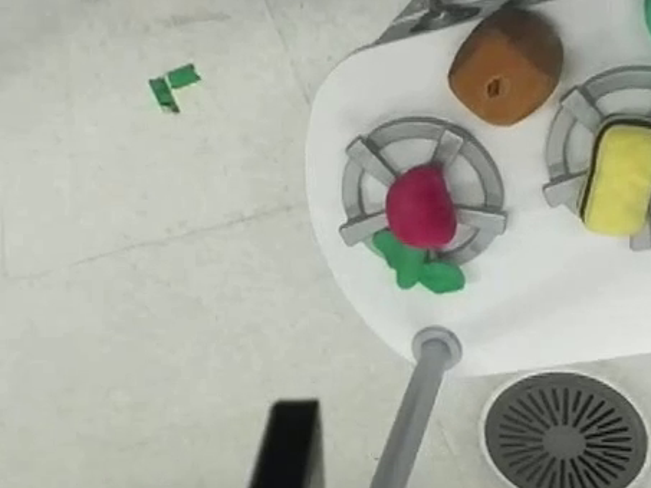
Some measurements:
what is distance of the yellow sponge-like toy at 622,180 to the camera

Looks like 0.75 m.

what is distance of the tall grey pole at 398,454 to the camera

Looks like 0.82 m.

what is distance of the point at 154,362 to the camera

Looks like 1.68 m.

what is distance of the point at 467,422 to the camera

Looks like 1.58 m.

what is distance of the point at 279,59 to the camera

Looks like 1.40 m.

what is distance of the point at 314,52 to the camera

Looks like 1.38 m.

